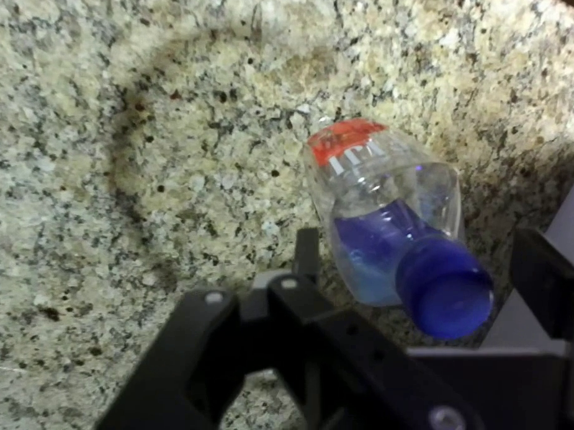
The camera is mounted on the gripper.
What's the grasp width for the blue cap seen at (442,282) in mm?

approximately 28 mm

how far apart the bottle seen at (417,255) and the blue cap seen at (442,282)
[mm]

approximately 14 mm

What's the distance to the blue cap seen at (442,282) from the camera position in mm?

approximately 145 mm

